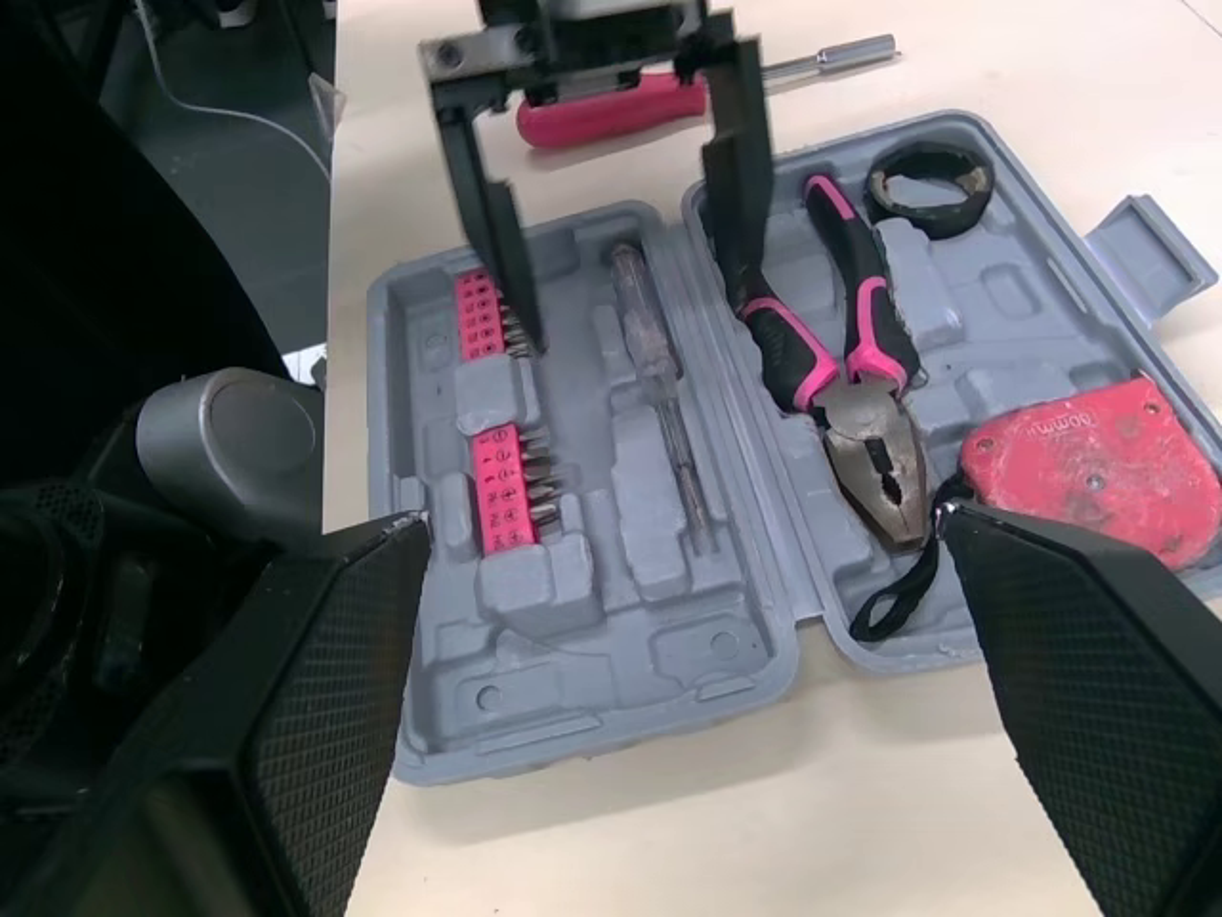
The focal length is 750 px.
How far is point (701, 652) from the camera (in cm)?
21.0
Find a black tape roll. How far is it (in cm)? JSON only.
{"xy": [919, 161], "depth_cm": 28.3}
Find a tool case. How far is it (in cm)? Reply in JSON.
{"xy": [604, 639], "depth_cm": 21.6}
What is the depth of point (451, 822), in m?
0.203
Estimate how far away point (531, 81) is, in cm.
19.7
